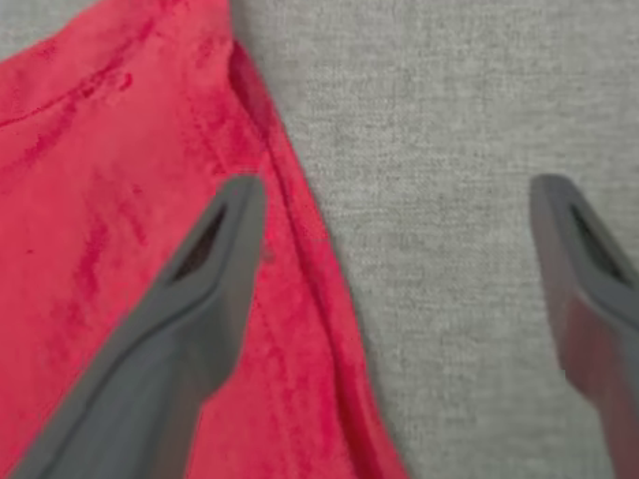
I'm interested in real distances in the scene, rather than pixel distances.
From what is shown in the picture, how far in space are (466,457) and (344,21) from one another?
0.11 m

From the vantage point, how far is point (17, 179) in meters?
0.19

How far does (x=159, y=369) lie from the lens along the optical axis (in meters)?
0.08

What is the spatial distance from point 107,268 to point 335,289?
0.06 metres

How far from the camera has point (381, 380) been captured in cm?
15.7

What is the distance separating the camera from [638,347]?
7.3 cm

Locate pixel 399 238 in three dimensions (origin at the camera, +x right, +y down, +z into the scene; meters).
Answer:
(0.019, -0.001, 0.158)

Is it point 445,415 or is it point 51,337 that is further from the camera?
point 51,337

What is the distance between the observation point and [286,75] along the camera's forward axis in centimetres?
17.2

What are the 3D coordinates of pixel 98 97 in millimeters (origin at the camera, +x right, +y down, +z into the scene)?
(-60, -39, 183)

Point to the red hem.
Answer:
[281,217]

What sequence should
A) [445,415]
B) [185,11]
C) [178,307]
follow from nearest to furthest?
[178,307]
[445,415]
[185,11]

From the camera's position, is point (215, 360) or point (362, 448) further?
point (362, 448)

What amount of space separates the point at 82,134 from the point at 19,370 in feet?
0.21

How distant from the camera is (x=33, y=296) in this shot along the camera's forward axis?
18.4cm

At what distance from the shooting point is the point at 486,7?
159 mm

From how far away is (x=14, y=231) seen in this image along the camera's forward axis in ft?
0.61

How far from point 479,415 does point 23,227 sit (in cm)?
12.5
